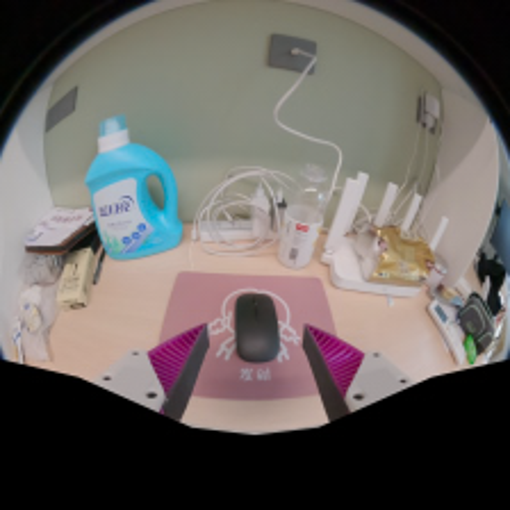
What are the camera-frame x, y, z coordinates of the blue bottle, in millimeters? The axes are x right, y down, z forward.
(-224, -50, 306)

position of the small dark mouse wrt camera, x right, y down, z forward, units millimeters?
(4, 102, 236)

